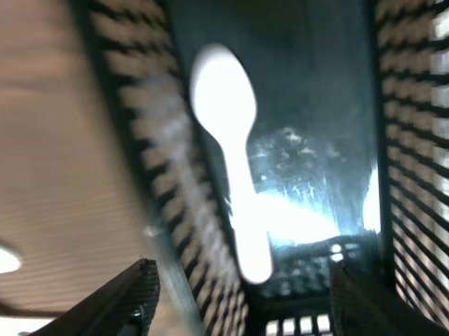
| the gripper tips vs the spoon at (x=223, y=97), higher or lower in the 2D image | lower |
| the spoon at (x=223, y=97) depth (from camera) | 7 inches |
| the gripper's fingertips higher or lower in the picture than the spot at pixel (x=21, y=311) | higher |
